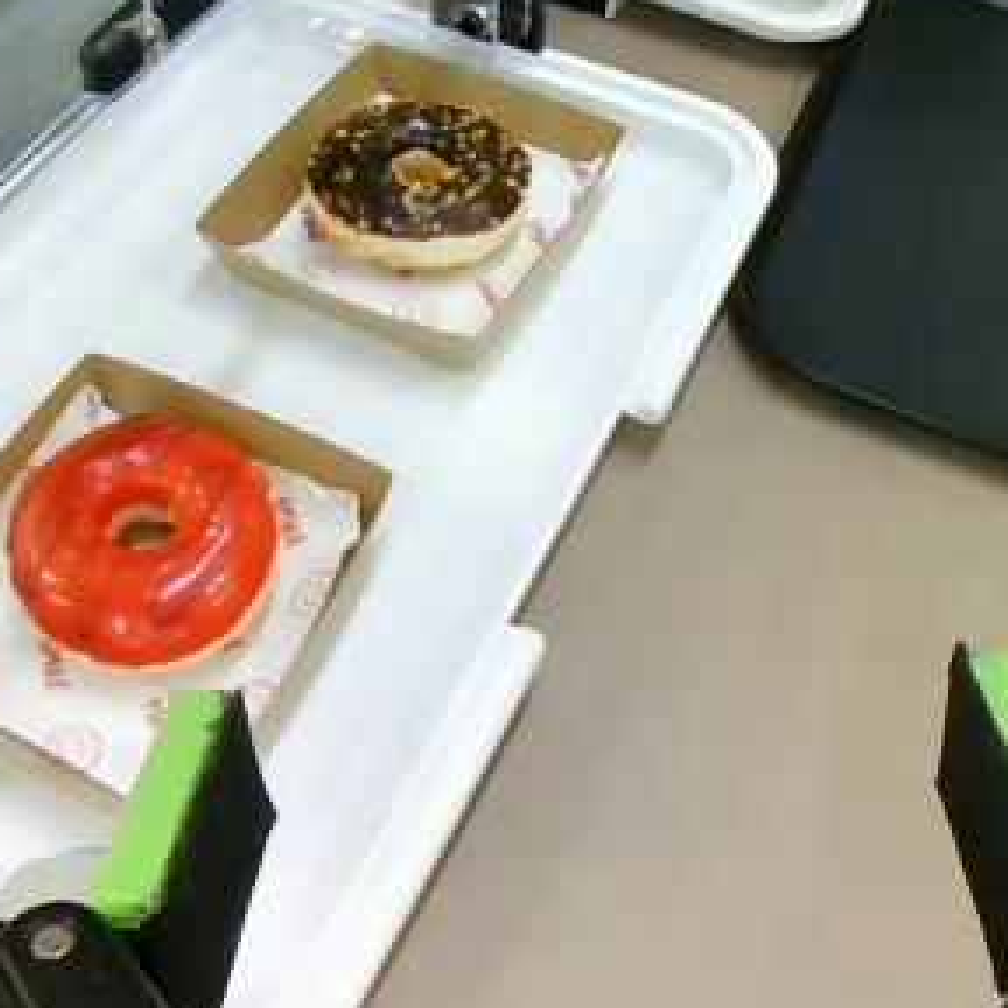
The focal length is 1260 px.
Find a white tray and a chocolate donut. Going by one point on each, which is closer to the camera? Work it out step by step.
White tray: pixel (390, 719), depth: about 40.1 cm
Chocolate donut: pixel (414, 183), depth: about 51.7 cm
Comparison: 40.1 < 51.7
Answer: white tray
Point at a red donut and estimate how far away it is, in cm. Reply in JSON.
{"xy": [120, 596], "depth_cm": 38.7}
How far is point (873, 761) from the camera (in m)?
0.404
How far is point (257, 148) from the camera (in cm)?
57.1
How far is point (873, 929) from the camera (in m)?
0.366
